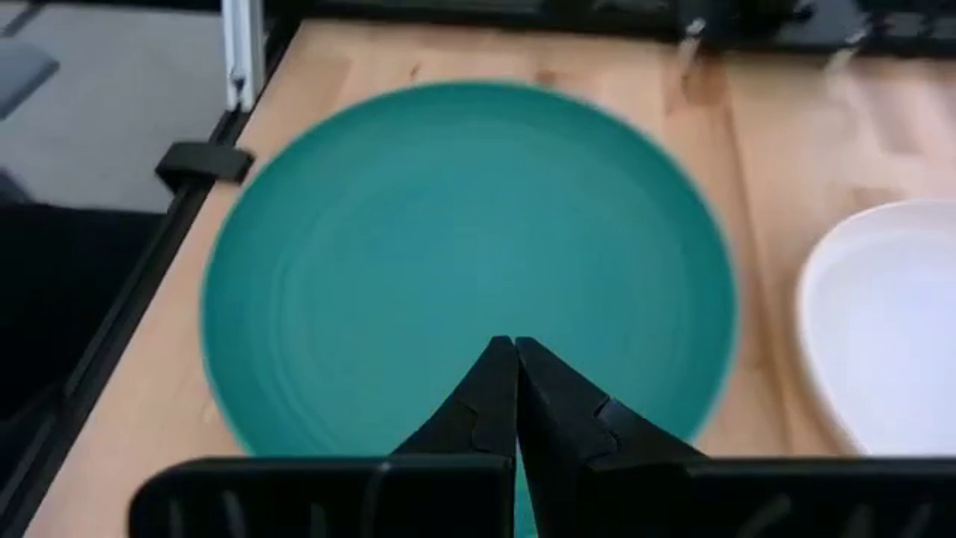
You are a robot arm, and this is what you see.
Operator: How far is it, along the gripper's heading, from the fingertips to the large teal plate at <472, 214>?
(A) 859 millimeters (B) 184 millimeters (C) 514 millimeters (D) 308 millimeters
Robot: B
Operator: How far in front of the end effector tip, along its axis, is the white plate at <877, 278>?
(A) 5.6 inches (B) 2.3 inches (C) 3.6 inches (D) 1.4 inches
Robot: A
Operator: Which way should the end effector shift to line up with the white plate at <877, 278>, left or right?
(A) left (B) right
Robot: B
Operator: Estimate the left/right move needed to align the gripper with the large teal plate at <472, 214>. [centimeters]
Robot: left by 1.2 centimeters
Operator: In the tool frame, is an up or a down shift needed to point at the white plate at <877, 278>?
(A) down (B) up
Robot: A
